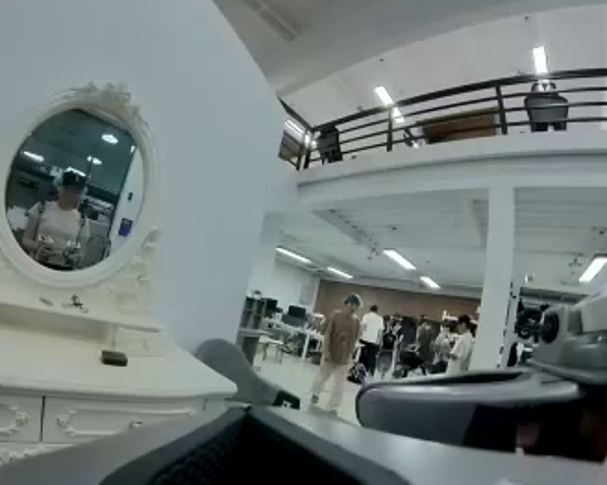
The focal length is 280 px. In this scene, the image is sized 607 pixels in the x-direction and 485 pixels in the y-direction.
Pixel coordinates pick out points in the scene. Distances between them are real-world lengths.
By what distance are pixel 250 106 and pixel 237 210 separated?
1.832ft

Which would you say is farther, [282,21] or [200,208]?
[282,21]

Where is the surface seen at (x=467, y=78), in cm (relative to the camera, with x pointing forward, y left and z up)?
(360.1, -238.4, 234.3)

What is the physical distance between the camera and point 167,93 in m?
0.975

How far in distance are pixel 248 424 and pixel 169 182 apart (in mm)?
1070

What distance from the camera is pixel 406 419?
102 mm

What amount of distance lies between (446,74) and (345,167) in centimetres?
213.6

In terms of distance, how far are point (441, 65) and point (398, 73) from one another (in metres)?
0.663

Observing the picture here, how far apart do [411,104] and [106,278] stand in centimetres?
415.3

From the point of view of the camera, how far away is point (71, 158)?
0.728 metres

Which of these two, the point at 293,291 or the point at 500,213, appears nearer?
the point at 500,213

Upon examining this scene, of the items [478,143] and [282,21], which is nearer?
[478,143]

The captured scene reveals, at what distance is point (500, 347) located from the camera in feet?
6.737

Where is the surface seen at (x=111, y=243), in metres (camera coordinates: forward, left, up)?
(0.832, 0.662, 0.010)

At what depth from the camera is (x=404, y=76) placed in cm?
412.5

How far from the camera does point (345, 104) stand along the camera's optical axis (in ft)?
15.315

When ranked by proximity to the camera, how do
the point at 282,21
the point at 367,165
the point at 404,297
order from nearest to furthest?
the point at 367,165
the point at 282,21
the point at 404,297

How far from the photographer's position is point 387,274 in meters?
5.196

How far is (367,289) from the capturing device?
545.1 cm

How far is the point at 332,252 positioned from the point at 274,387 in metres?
4.076

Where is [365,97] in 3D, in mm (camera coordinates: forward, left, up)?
(4548, -1085, 2438)

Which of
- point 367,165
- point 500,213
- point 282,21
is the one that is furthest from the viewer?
point 282,21

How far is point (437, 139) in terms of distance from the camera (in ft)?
11.330
